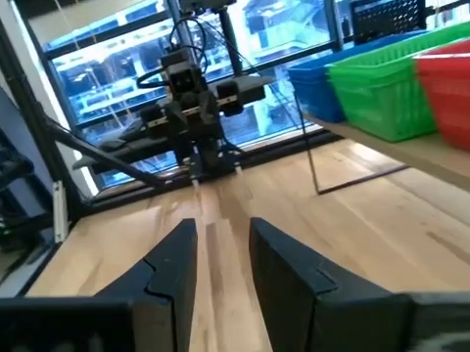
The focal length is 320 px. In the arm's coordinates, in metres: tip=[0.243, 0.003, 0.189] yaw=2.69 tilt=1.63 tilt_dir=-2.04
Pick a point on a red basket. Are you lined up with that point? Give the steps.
Red basket: pixel (460, 67)
Spot straight below the gripper: below the picture
Offset right in the picture ~ 0.163 m
Offset up in the picture ~ 0.106 m
Picture right, in the arm's axes = (cos(yaw), sin(yaw)) = (cos(2.69), sin(2.69)) = (-0.900, 0.436)
Picture up, in the arm's axes = (-sin(yaw), cos(yaw)) = (-0.436, -0.900)
Move = offset right * picture right + offset up * picture up = 0.163 * (-0.900, 0.436) + 0.106 * (-0.436, -0.900) = (-0.193, -0.024) m
Target = tip + move = (0.243, 0.003) + (-0.193, -0.024) = (0.050, -0.021) m
Length of the move = sqrt((-0.193)**2 + (-0.024)**2) = 0.194 m
Lined up (within 0.02 m)? 0.194 >= 0.02, so no
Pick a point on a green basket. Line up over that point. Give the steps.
Green basket: pixel (382, 98)
Spot straight below the gripper: below the picture
Offset right in the picture ~ 0.151 m
Offset up in the picture ~ 0.173 m
Picture right, in the arm's axes = (cos(yaw), sin(yaw)) = (cos(2.69), sin(2.69)) = (-0.900, 0.436)
Picture up, in the arm's axes = (-sin(yaw), cos(yaw)) = (-0.436, -0.900)
Move = offset right * picture right + offset up * picture up = 0.151 * (-0.900, 0.436) + 0.173 * (-0.436, -0.900) = (-0.211, -0.090) m
Target = tip + move = (0.243, 0.003) + (-0.211, -0.090) = (0.032, -0.087) m
Length of the move = sqrt((-0.211)**2 + (-0.090)**2) = 0.229 m
Already lined up (within 0.02 m)? 0.229 >= 0.02, so no
